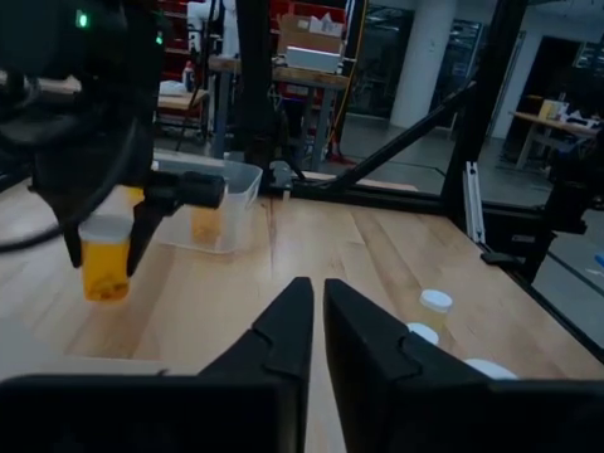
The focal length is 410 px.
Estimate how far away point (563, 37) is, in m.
4.43
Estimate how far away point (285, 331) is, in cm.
7.4
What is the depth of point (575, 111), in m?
4.30
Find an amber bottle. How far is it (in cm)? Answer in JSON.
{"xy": [107, 257], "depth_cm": 34.2}
